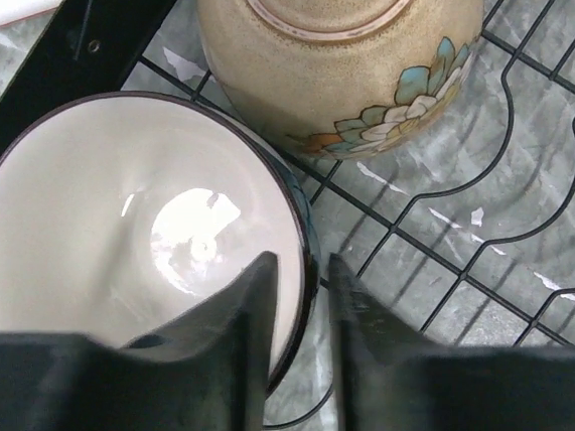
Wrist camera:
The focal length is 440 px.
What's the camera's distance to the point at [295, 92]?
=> 135 mm, roughly.
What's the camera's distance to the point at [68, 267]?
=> 167 mm, roughly.
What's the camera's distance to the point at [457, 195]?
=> 202 mm, roughly.
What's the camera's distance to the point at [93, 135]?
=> 150 mm, roughly.
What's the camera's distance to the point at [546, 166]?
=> 195 mm, roughly.
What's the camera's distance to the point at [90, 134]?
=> 150 mm, roughly.
